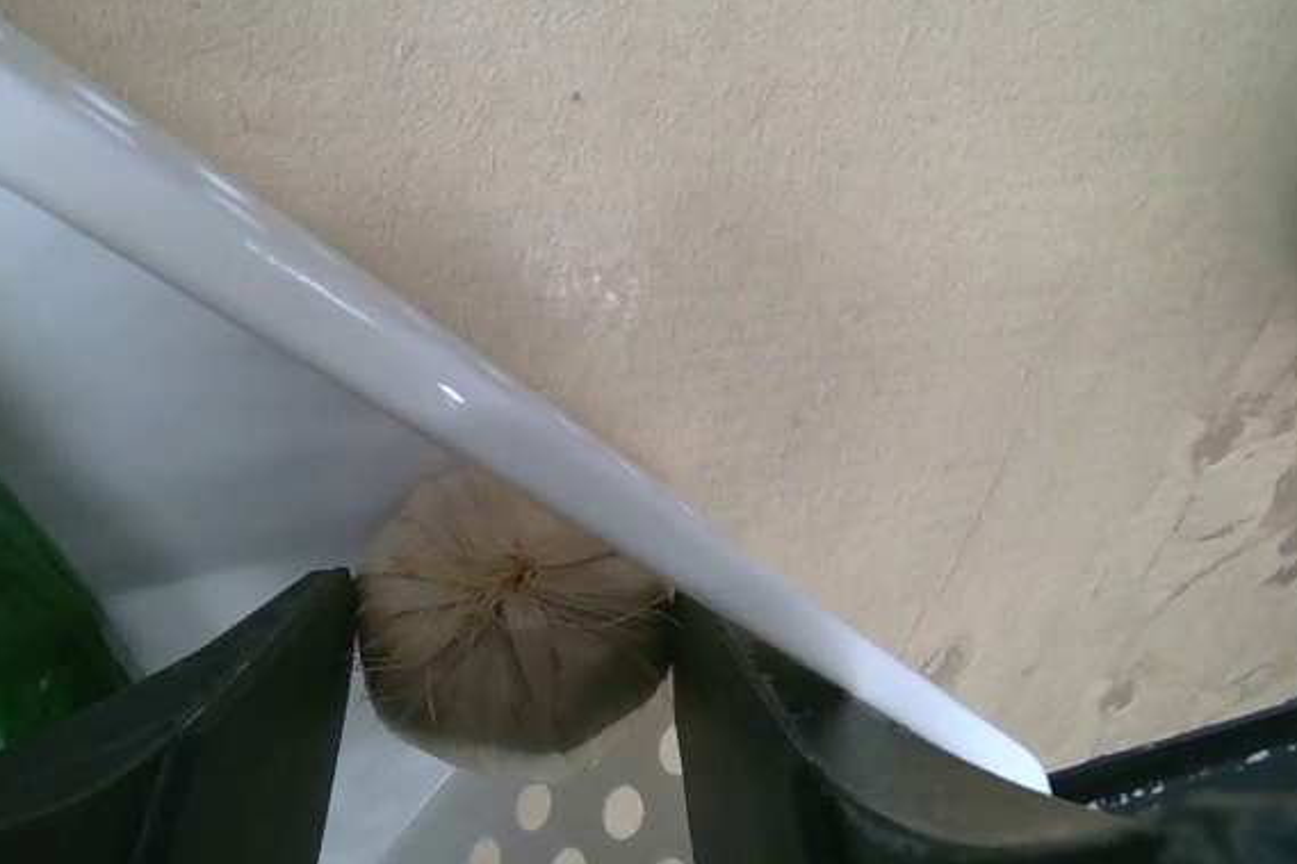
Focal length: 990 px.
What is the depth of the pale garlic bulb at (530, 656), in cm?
14.1
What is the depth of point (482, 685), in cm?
13.5
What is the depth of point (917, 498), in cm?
21.1
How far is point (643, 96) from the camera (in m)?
0.152
